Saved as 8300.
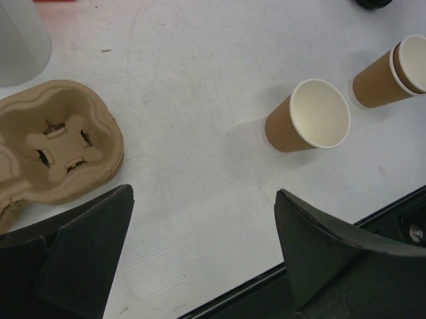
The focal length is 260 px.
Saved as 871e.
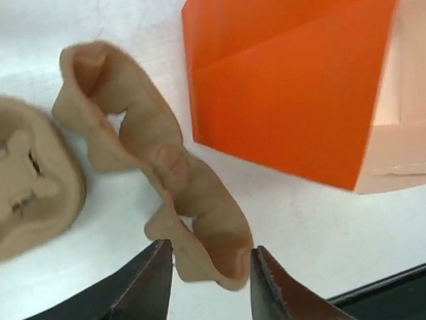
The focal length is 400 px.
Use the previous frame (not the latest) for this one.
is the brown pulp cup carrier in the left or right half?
Left.

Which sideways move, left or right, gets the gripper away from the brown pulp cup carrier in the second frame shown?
Right.

